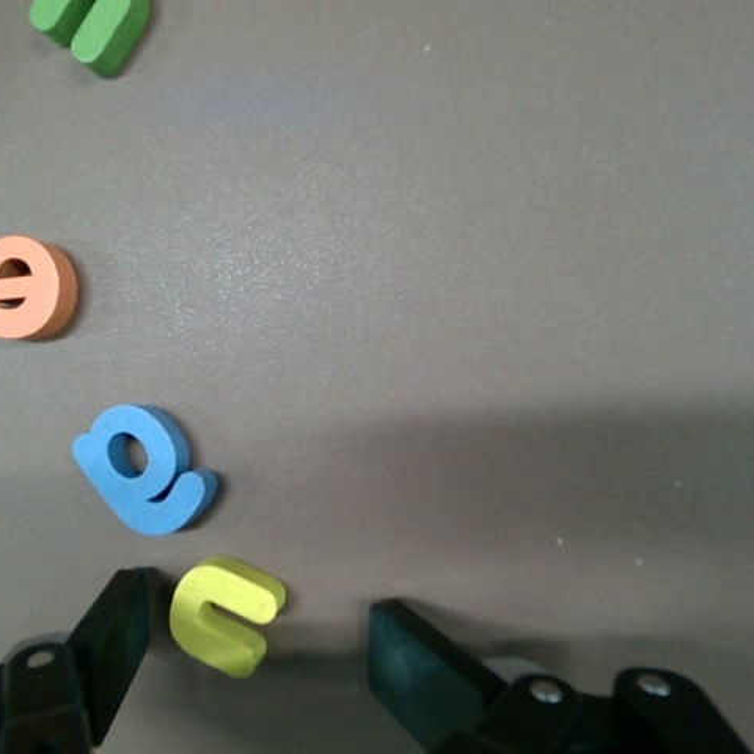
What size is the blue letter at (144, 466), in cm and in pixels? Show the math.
True span ≈ 3.4 cm
Edges: (104, 413), (188, 525)
Span in the image = √((188 - 104)² + (525 - 413)²) = 140 px
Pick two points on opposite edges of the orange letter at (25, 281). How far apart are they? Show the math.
True span ≈ 2.6 cm
Edges: (25, 236), (25, 340)
Span in the image = 340 - 236 = 104 px
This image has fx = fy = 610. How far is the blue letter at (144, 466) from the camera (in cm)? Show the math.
Distance from the camera = focal length × true span / span in the image = 610 × 3.4 / 140 = 14.8 cm
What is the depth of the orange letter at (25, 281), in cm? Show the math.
Distance from the camera = focal length × true span / span in the image = 610 × 2.6 / 104 = 15.2 cm
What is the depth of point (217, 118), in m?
0.147
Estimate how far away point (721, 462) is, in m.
0.125
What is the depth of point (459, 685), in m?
0.107
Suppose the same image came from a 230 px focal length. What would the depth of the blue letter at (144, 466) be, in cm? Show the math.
Distance from the camera = focal length × true span / span in the image = 230 × 3.4 / 140 = 5.6 cm
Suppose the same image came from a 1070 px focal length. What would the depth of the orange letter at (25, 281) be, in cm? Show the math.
Distance from the camera = focal length × true span / span in the image = 1070 × 2.6 / 104 = 26.8 cm
